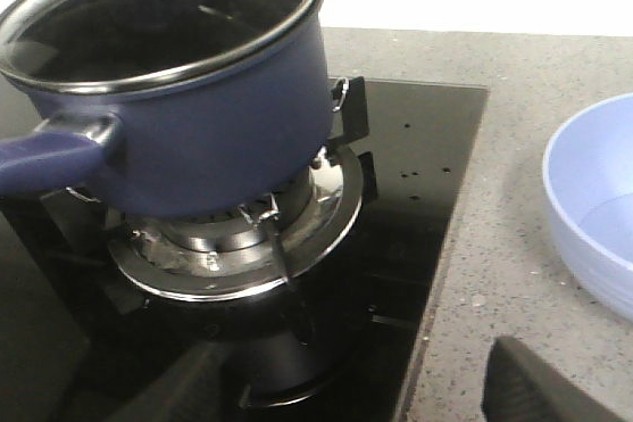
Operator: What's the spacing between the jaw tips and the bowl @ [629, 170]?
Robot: 277 mm
